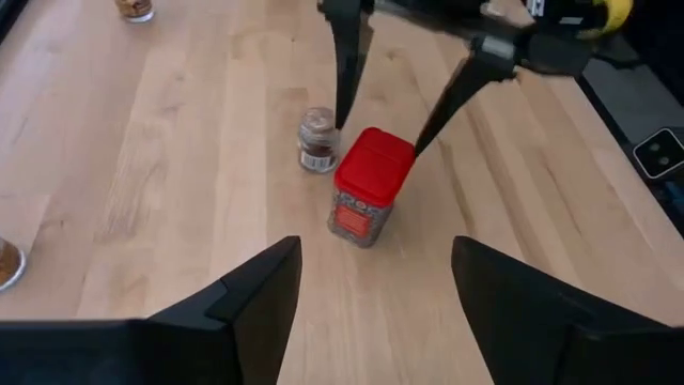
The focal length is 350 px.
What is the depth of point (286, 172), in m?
0.343
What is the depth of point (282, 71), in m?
0.420
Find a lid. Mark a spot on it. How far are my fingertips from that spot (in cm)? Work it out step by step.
Where the fingertips would meet: at (377, 256), depth ~ 11.0 cm
Lid: at (374, 169), depth ~ 25.5 cm
Forward = object depth - fingertip depth = 25.5 - 11.0 = 14.5 cm
Right of the fingertips ~ 1.2 cm
Down from the fingertips ~ -3.8 cm
Straight-line distance = sqrt(forward**2 + right**2 + down**2) = sqrt(14.5**2 + 1.2**2 + (-3.8)**2) = 15.0 cm
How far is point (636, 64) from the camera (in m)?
1.923
